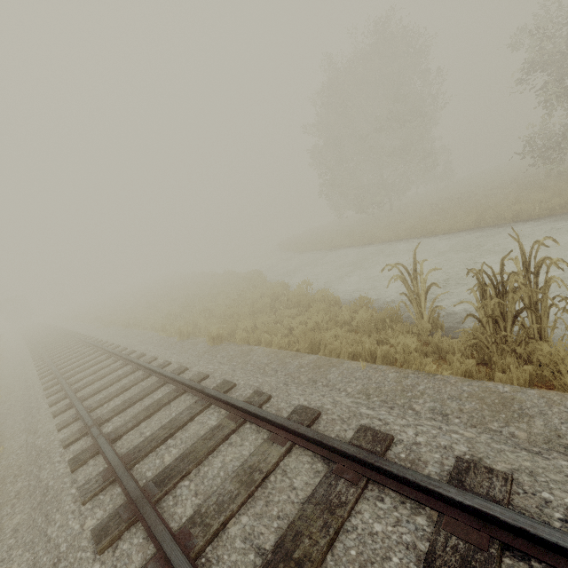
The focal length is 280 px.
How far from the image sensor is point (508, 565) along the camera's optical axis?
183cm

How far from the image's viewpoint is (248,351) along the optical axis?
6.88 m

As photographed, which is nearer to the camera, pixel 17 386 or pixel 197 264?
pixel 17 386

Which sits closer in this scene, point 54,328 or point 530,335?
point 530,335

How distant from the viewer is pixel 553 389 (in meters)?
3.68

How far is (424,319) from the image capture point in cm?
598

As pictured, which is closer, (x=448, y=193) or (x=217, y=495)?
(x=217, y=495)

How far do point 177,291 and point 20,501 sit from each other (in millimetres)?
19176

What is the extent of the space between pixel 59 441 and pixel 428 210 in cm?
2277

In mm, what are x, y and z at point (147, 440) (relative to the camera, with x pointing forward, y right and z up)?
(4336, -2080, -2392)

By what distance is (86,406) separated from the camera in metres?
6.53

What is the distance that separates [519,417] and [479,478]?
1.08 meters

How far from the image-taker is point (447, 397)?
3520 mm

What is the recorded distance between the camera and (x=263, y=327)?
28.7ft

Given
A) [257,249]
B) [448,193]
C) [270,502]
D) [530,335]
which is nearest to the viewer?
[270,502]

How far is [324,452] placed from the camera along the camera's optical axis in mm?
3041

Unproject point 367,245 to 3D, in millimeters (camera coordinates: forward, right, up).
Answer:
(18547, 5477, 2521)

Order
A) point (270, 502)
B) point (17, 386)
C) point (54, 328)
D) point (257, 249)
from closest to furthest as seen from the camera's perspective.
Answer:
point (270, 502)
point (17, 386)
point (54, 328)
point (257, 249)

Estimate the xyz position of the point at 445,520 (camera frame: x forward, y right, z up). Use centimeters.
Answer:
(212, 120, -176)
